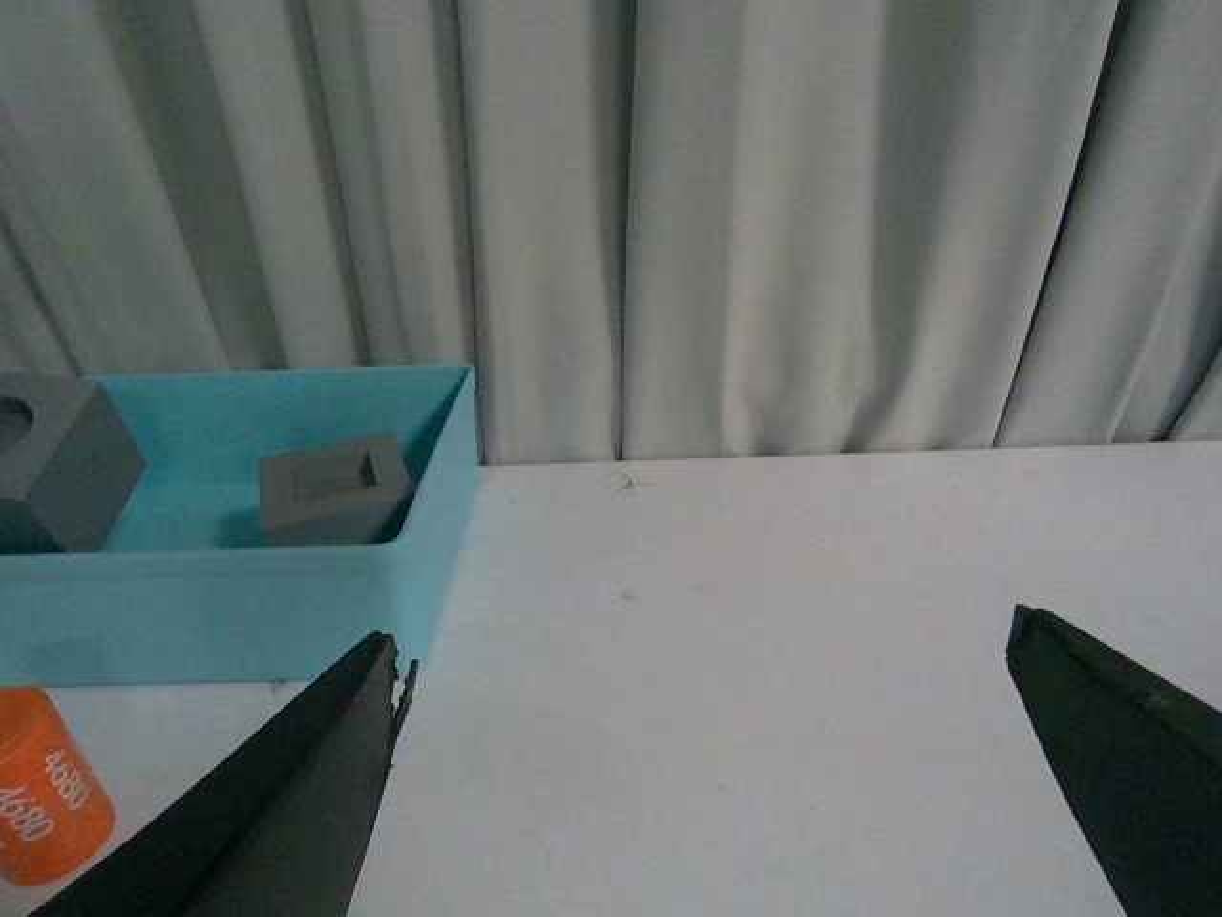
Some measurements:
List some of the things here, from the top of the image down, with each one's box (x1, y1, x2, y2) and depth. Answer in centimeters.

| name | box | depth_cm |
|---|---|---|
| gray curtain | [0, 0, 1222, 462] | 53.2 |
| dark gray block | [0, 373, 145, 552] | 44.6 |
| dark gray block | [260, 434, 414, 546] | 46.6 |
| orange cylindrical container | [0, 688, 115, 886] | 33.4 |

